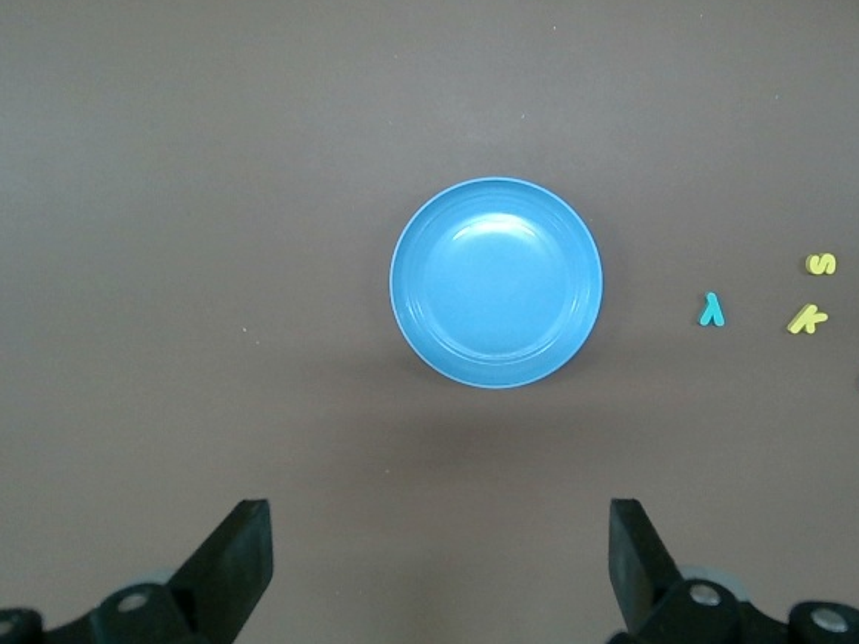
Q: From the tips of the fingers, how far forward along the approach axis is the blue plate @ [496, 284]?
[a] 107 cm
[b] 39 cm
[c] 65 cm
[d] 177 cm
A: b
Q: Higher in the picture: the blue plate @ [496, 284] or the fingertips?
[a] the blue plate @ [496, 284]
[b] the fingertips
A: a
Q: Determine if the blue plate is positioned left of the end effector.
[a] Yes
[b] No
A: b
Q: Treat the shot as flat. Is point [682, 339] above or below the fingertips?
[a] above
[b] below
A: a
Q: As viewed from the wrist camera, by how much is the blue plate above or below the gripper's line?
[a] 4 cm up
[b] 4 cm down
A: a
